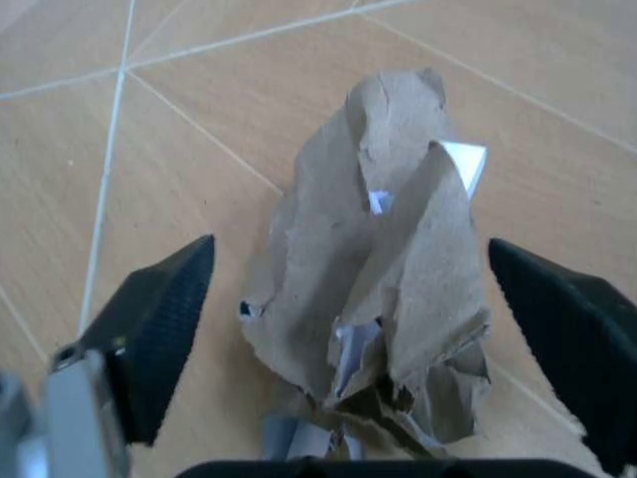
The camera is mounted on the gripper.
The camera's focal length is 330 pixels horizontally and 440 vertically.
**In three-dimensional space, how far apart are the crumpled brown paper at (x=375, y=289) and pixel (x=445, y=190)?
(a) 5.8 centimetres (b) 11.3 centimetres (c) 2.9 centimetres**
c

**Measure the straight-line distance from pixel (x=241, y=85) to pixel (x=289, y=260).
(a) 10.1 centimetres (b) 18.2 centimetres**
b

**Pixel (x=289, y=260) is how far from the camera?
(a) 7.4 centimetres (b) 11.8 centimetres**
b

